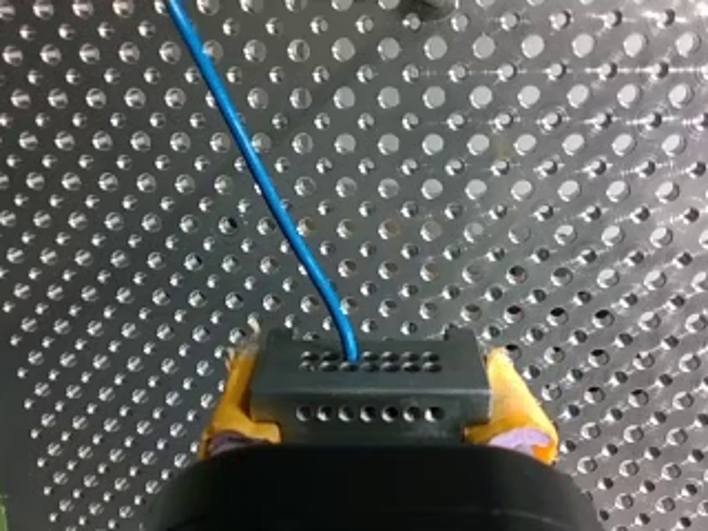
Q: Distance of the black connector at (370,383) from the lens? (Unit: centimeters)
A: ~11.2 cm
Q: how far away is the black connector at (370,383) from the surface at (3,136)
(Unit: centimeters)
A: ~29.7 cm
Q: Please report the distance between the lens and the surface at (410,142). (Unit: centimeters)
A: ~30.0 cm
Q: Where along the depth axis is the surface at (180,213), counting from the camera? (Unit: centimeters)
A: ~33.2 cm
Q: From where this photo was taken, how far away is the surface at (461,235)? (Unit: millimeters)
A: ~309 mm
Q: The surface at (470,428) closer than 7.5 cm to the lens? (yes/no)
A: no
